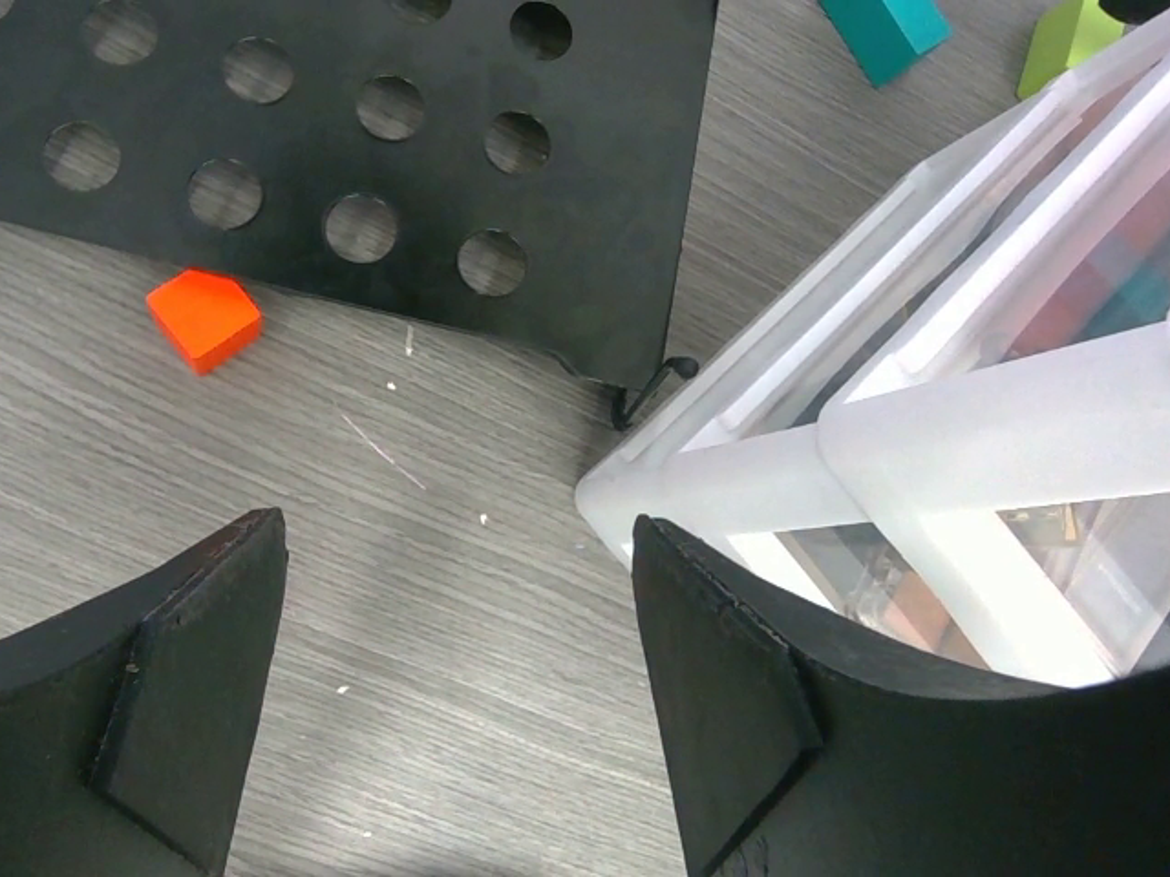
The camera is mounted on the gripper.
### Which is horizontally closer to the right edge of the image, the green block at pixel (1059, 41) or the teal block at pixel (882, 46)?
The green block

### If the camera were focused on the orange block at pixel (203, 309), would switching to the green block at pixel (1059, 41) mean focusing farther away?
Yes

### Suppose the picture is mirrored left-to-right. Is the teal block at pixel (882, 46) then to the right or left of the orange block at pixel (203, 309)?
Left

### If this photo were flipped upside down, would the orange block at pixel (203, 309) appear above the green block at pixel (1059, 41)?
Yes

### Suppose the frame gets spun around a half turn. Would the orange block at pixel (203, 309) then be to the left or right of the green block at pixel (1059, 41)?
Right

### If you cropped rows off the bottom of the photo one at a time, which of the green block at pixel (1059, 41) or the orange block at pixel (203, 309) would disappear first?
The orange block

